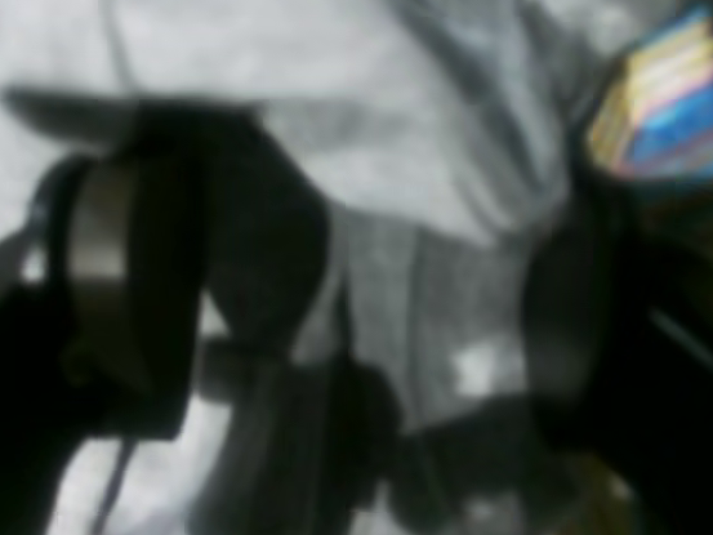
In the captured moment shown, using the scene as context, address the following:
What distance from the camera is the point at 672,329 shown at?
76 millimetres

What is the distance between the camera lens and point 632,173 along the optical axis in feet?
0.365

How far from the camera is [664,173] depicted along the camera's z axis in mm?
110

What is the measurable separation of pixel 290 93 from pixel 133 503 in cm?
9.1

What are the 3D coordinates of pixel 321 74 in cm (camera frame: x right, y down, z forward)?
(-0.5, -2.9, 10.4)

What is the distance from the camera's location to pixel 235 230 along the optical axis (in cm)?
11.4

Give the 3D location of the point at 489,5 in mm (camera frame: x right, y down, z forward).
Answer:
(18, -36, 96)

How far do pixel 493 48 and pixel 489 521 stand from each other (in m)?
0.078

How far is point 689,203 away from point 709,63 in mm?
21

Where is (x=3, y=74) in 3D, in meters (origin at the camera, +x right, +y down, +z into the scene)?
(-0.067, -0.037, 0.131)

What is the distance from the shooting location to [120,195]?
0.082 m

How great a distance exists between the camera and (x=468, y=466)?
4.52 inches

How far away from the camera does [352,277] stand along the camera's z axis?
4.40 inches

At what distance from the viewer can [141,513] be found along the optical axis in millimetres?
143

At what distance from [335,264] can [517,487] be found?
4.6 cm

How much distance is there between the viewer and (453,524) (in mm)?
124
